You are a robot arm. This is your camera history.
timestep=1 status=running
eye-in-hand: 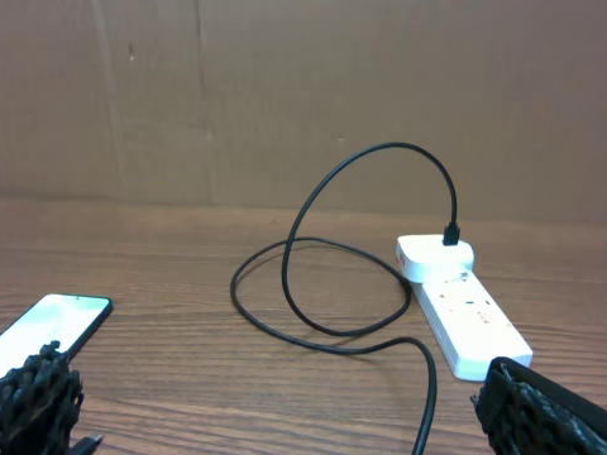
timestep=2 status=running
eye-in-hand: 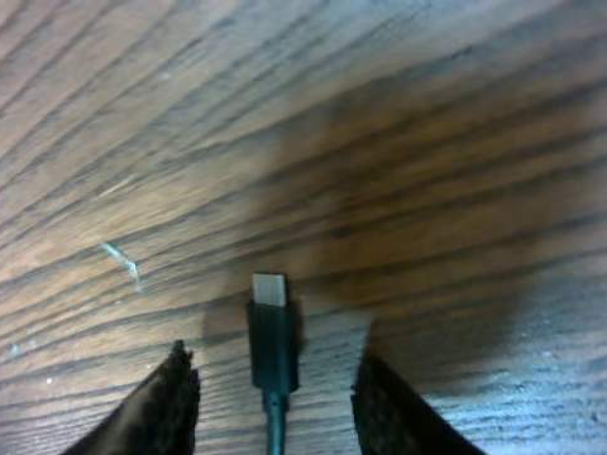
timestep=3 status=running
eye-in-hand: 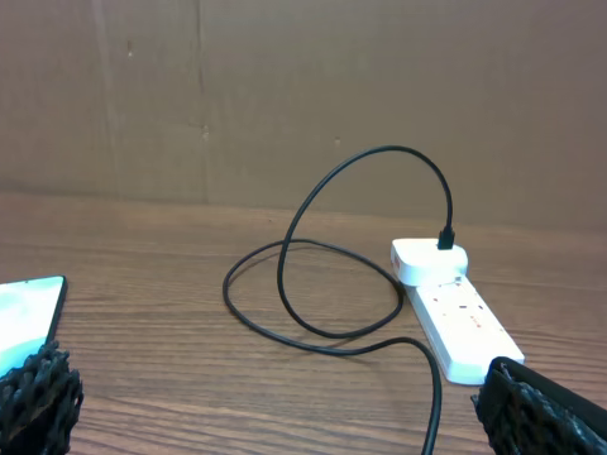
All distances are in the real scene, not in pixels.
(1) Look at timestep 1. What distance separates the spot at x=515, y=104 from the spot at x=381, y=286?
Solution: 309 mm.
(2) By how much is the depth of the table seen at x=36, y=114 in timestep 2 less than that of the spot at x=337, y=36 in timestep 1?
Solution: 421 mm.
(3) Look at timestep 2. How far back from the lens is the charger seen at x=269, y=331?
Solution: 93 mm.
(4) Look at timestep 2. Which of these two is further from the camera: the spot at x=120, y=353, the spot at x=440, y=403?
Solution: The spot at x=120, y=353.
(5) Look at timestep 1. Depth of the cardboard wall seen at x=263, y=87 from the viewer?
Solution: 556 mm.
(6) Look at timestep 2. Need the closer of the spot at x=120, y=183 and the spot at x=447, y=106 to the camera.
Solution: The spot at x=447, y=106.
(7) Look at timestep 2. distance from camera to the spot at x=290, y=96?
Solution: 83 mm.
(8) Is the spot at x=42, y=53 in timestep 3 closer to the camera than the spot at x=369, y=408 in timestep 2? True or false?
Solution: False.
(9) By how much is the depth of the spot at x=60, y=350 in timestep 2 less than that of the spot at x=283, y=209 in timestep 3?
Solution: 510 mm.
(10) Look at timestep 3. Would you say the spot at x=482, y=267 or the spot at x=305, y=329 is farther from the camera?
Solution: The spot at x=482, y=267.
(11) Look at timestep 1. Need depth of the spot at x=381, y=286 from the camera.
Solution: 445 mm.
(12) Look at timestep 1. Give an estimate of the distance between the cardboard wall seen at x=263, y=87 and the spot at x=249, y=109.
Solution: 35 mm.
